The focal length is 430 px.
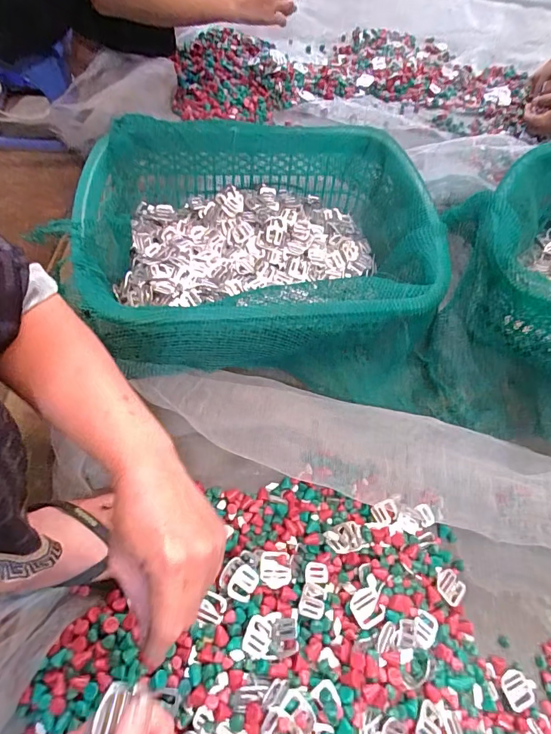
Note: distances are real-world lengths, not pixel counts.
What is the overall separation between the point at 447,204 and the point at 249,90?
1.719 ft

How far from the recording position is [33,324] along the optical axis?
0.318 metres

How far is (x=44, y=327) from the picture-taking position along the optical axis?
12.76 inches

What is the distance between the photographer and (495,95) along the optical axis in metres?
1.064

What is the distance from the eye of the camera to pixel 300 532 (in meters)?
0.513

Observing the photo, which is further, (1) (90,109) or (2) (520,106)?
(2) (520,106)

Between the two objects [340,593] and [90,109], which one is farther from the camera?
[90,109]

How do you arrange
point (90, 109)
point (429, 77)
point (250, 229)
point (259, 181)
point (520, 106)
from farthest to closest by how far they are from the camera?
1. point (429, 77)
2. point (520, 106)
3. point (90, 109)
4. point (259, 181)
5. point (250, 229)

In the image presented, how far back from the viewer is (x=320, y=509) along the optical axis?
1.745 ft

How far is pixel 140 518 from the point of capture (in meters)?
0.284

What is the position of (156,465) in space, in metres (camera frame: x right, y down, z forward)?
(-0.088, 0.073, 0.320)

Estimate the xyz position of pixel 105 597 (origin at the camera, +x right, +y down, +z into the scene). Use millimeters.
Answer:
(-182, 247, 464)

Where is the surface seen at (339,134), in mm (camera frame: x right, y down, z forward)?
(98, -358, 668)

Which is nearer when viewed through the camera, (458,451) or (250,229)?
(458,451)

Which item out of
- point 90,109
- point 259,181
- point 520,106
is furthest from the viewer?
point 520,106

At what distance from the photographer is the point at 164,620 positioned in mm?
269

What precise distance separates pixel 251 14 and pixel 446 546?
0.974 metres

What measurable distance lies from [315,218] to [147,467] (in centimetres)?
51.6

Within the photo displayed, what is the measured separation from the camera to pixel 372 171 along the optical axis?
27.60 inches

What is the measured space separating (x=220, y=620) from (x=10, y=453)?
0.958ft

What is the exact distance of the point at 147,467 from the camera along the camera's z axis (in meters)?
0.316

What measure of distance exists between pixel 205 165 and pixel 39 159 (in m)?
0.647

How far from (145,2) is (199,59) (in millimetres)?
245
